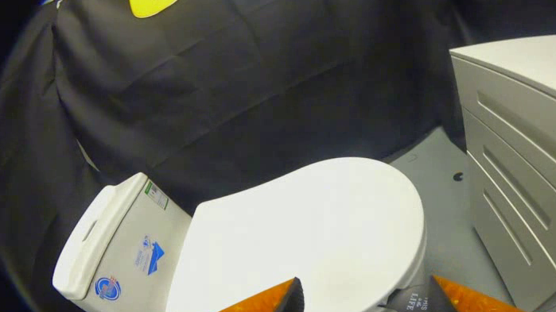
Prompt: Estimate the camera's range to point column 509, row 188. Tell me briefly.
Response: 272 mm from the camera.

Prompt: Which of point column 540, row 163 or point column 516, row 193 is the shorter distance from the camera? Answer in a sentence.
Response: That's point column 540, row 163.

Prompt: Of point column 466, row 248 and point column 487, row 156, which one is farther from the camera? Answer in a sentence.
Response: The farther one is point column 466, row 248.

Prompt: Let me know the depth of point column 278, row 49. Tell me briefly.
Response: About 899 mm from the camera.

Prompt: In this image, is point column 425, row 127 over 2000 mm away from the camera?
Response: no

